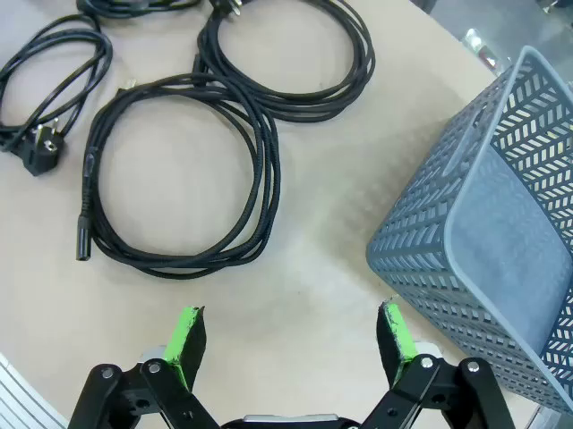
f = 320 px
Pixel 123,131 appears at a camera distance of 247mm.
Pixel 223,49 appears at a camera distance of 272mm.
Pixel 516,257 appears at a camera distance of 291mm.
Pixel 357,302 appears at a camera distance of 258mm.
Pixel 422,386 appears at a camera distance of 80mm.
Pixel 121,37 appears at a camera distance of 259mm.
